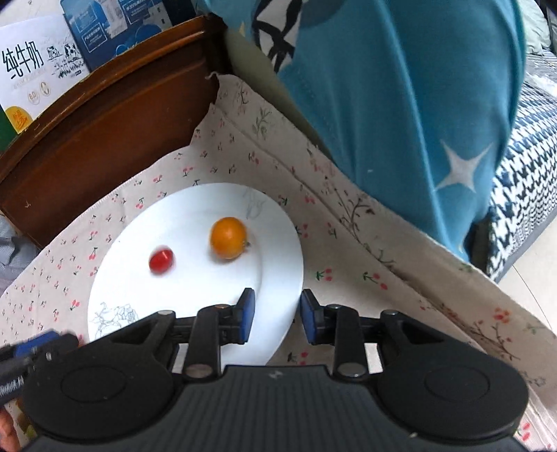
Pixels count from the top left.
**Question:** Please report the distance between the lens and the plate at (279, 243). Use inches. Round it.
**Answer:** The plate at (279, 243) sits 7 inches from the camera.

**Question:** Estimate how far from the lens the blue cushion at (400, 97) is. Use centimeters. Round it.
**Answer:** Relative to the camera, the blue cushion at (400, 97) sits at a depth of 7 centimeters.

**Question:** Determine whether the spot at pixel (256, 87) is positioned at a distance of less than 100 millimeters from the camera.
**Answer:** No.

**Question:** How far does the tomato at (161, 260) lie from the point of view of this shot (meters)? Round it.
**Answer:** The camera is separated from the tomato at (161, 260) by 0.20 meters.

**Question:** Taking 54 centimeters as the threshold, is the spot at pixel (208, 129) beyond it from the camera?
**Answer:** No.

